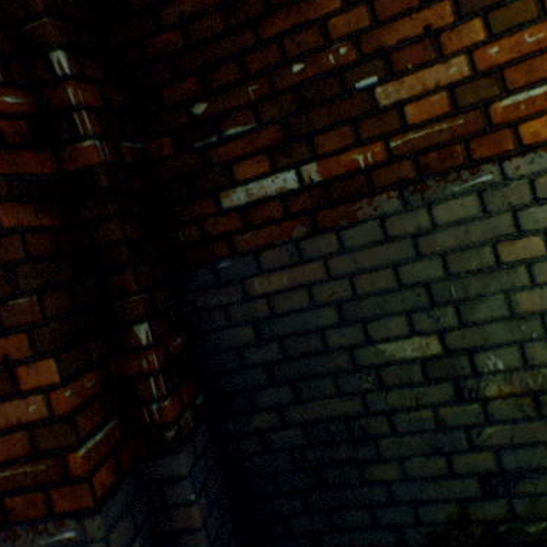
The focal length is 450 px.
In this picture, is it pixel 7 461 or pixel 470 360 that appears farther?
pixel 470 360

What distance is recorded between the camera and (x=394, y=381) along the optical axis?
1.78 metres

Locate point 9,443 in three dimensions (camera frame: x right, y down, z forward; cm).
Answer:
(-79, 50, 140)

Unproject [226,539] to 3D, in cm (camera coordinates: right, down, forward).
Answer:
(-18, 101, 184)

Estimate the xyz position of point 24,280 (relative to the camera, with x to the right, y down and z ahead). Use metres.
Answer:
(-0.72, 0.02, 1.33)

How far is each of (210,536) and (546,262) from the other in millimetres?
1515

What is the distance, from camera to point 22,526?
1428mm

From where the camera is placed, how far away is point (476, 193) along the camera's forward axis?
61.5 inches

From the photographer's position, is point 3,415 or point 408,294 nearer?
point 3,415

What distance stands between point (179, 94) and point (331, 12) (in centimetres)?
66

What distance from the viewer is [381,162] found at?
163cm

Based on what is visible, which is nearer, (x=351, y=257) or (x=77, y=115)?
(x=77, y=115)

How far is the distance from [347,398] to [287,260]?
0.60 metres

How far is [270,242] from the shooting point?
1.83m

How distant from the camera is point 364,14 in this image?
152 centimetres

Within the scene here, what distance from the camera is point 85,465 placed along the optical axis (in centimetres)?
139

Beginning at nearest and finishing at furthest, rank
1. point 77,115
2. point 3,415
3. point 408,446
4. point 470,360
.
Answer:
point 3,415
point 77,115
point 470,360
point 408,446

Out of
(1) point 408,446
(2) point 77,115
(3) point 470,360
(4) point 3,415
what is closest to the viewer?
(4) point 3,415

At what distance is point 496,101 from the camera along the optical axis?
4.80 ft

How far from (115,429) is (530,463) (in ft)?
4.79

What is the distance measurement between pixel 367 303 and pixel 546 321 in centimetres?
61

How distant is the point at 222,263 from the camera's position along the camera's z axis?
189 centimetres

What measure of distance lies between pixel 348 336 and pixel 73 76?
53.7 inches
